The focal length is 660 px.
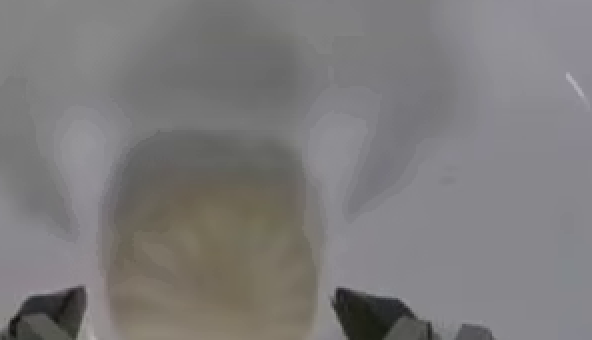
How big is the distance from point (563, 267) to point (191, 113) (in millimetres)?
164

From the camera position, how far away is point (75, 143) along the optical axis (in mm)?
239

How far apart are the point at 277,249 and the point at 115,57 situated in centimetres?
9.8

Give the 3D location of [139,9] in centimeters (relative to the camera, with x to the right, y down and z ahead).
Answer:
(-5.8, -5.9, 23.4)

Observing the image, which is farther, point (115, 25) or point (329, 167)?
point (329, 167)

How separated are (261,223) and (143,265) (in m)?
0.049

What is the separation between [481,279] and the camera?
285mm

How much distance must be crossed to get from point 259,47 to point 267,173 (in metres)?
0.049

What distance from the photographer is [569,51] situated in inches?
10.89

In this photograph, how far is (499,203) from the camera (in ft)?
0.933

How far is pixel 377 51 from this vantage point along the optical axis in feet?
0.873

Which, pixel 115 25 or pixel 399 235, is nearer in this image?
pixel 115 25

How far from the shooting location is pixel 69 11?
0.227 meters

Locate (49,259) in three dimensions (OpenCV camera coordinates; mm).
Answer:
(-95, 34, 241)

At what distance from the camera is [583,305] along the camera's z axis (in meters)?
0.291

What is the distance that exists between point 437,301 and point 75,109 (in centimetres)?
16.4

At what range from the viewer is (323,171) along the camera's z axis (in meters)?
0.267

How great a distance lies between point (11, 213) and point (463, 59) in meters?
0.187

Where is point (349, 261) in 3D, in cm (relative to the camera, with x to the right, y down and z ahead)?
(2.0, 3.6, 27.1)

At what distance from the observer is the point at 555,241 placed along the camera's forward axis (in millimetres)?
289
